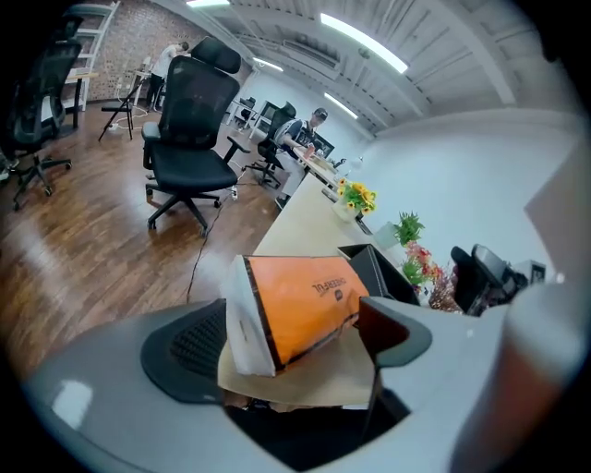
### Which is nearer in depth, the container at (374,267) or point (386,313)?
Point (386,313)

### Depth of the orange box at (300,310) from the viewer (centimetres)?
~9.0 centimetres

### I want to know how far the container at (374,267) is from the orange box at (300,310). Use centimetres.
~16.7 centimetres

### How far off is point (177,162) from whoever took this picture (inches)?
~23.9 inches

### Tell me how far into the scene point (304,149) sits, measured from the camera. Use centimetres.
~150.3 centimetres

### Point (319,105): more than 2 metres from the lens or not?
Yes

